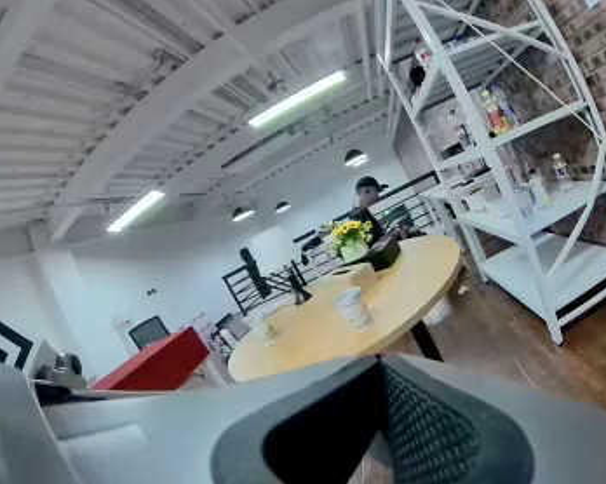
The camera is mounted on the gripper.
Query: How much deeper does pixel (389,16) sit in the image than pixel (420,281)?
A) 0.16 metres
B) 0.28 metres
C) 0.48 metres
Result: B)
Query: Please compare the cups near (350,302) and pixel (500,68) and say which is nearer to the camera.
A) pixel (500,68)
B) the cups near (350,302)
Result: B)
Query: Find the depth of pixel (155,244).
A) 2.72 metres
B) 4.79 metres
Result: B)
